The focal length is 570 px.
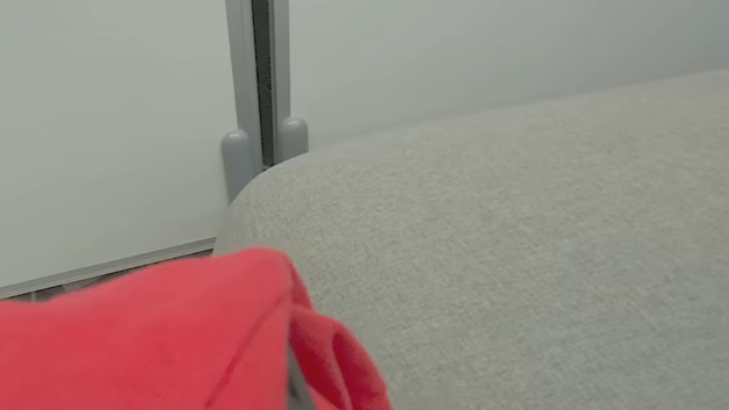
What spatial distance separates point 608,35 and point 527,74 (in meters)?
0.127

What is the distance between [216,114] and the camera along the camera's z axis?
0.731 metres

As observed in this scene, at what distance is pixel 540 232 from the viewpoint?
1.181 ft

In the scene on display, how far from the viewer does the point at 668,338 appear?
29.2 centimetres

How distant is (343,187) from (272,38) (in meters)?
0.366

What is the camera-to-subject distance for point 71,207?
69.8 cm

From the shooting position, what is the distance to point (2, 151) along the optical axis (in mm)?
624

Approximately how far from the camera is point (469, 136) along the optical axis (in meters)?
0.482

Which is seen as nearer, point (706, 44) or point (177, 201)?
point (177, 201)

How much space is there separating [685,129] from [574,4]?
1.500ft

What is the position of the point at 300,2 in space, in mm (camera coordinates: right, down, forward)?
(-79, -241, 710)

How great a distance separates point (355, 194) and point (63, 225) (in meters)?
0.495

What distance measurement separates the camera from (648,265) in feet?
1.102

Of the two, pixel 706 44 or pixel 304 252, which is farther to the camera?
pixel 706 44

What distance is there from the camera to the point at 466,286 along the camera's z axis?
1.062 feet

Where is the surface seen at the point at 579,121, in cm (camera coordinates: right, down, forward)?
(16.1, -6.2, 49.3)

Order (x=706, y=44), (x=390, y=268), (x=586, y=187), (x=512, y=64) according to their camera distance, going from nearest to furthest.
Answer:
(x=390, y=268), (x=586, y=187), (x=512, y=64), (x=706, y=44)

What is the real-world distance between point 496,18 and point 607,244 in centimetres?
55.4

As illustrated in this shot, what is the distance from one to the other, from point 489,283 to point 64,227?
0.604 metres

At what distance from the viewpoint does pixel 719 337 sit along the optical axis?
29.3cm

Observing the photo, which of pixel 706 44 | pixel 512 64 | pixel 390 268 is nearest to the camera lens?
pixel 390 268

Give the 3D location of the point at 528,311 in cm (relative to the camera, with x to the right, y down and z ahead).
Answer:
(8.1, 5.4, 30.6)

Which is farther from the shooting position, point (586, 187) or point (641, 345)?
point (586, 187)
